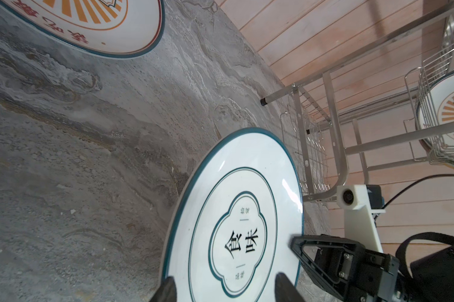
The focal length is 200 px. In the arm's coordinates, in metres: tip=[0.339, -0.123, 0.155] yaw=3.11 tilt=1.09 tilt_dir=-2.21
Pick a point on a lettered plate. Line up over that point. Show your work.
Lettered plate: at (238, 216)
Spot straight below the gripper: (107, 270)
Error right in the image ≈ 0.065 m
Error up in the image ≈ 0.040 m
Image right, in the arm's axes = (cos(yaw), sin(yaw)) = (cos(3.11), sin(3.11)) = (-1.000, 0.032)
Image up, in the arm's axes = (-sin(yaw), cos(yaw)) = (-0.032, -1.000)
Move = error right · image right + error up · image up = 0.065 · (-1.000, 0.032) + 0.040 · (-0.032, -1.000) = (-0.066, -0.038) m
Goal = tip + move = (0.339, -0.123) + (-0.066, -0.038) = (0.273, -0.161) m
Length of the move = √((-0.066)² + (-0.038)²) = 0.076 m
Lined up to begin with (within 0.02 m)? 0.076 ≥ 0.02, so no
